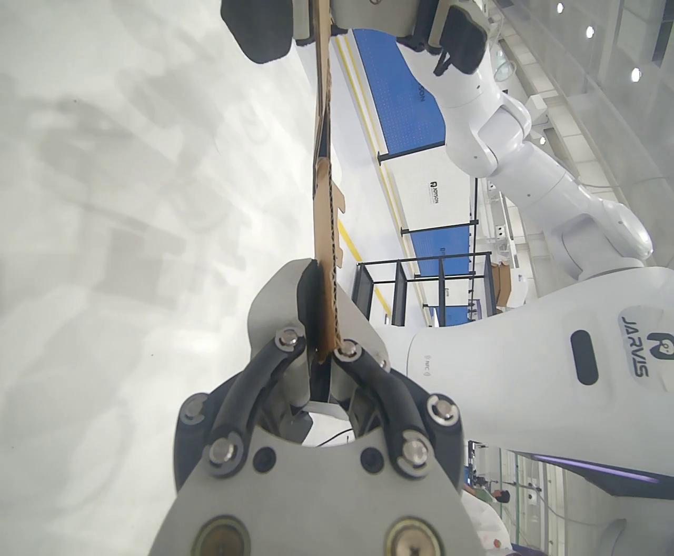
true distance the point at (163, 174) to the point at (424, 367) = 479 millimeters
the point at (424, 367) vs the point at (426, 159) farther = the point at (426, 159)
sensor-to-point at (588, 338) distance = 294 millimeters
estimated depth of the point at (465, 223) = 3533 millimeters
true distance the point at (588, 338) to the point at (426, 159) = 3345 millimeters
